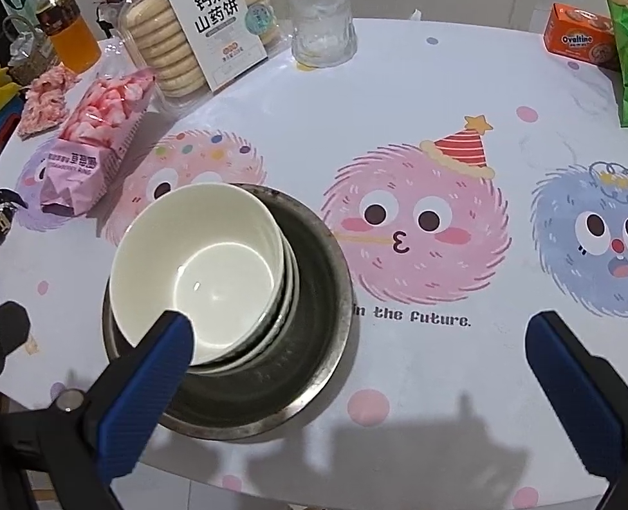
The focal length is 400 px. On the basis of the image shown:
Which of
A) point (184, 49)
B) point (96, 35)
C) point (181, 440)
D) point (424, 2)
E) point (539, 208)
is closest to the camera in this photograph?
point (181, 440)

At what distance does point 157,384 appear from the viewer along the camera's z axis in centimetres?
9.4

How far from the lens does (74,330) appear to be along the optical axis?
0.322 m

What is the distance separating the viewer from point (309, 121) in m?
0.385

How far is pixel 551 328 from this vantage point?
94 millimetres

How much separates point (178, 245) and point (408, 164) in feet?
0.700

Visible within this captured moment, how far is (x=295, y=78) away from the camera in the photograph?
0.418 meters

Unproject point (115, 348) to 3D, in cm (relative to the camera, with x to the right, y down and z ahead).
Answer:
(-14.3, 7.0, 25.5)

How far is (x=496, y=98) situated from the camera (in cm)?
36.9

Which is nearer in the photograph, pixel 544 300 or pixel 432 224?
pixel 544 300

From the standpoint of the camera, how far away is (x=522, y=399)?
25.0 centimetres

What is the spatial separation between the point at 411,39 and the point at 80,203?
16.49 inches

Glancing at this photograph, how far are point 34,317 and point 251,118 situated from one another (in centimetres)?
31.8

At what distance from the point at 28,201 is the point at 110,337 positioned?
0.281 metres

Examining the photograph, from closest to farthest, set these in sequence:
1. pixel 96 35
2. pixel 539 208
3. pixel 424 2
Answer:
1. pixel 539 208
2. pixel 424 2
3. pixel 96 35

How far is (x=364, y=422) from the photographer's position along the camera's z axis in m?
0.264

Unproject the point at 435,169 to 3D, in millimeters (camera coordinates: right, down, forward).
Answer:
(111, -77, 341)

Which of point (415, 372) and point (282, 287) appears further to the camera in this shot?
point (415, 372)

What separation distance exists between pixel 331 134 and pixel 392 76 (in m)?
0.108

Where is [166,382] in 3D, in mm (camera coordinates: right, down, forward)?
(-40, 35, 99)

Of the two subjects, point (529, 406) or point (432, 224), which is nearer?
point (529, 406)

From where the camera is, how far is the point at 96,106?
33.0cm

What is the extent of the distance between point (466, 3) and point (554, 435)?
1.093 meters
